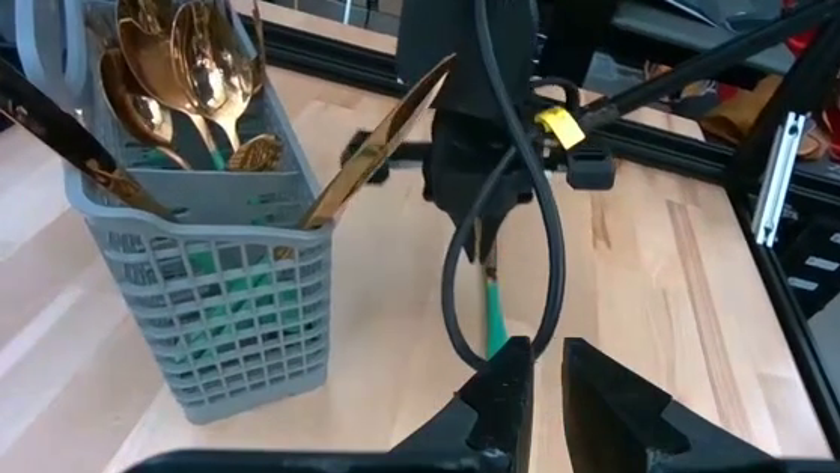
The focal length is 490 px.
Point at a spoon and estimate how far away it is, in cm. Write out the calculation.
Position in the image: (213, 65)
Edge pixels: (187, 92), (244, 55)
Apparent size = sqrt((244 - 187)^2 + (92 - 55)^2) = 68 px
Real size ≈ 3.9 cm
Depth = focal length * real size / apparent size = 490 * 3.9 / 68 = 28.1 cm
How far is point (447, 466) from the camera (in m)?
0.03
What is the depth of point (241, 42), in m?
0.29
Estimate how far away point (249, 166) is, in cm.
25.2
